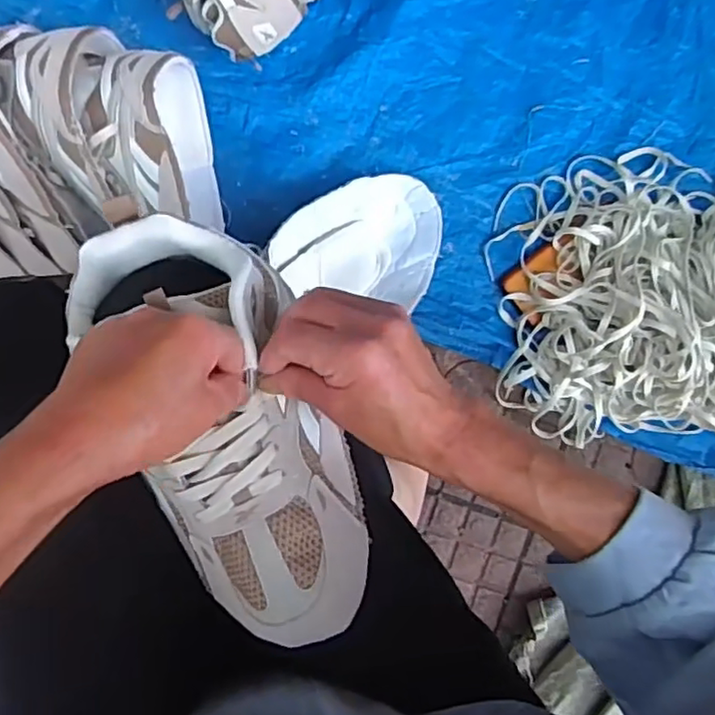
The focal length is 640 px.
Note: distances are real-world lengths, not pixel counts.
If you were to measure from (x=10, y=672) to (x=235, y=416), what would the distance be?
0.195 metres

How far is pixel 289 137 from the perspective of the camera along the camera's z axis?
2.332 ft

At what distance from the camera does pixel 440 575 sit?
443 millimetres

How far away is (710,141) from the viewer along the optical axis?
77.5 centimetres

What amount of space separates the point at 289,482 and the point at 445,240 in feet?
1.501

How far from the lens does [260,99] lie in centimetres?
71.1

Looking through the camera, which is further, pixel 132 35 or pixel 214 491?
pixel 132 35

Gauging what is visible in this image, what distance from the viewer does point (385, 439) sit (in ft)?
1.020

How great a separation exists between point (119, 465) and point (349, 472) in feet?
0.562

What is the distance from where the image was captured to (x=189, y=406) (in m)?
0.266

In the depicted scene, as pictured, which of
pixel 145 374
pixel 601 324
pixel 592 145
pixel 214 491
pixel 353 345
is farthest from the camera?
pixel 592 145

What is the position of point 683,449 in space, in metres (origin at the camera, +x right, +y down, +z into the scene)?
(0.384, 0.108, 0.756)

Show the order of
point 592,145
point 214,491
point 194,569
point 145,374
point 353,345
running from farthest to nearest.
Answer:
1. point 592,145
2. point 194,569
3. point 214,491
4. point 353,345
5. point 145,374

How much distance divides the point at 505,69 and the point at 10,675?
29.26 inches

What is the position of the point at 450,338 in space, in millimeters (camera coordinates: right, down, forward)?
(108, -22, 737)

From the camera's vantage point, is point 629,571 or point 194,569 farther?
point 194,569

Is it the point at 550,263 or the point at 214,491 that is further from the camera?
the point at 550,263

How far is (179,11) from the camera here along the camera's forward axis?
0.658 metres

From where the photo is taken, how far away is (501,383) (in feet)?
2.437

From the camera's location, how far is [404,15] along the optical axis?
723 mm

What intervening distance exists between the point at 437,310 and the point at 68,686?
0.510 metres

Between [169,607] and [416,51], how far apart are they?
636 millimetres

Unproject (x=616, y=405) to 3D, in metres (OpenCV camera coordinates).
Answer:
(0.300, 0.056, 0.742)
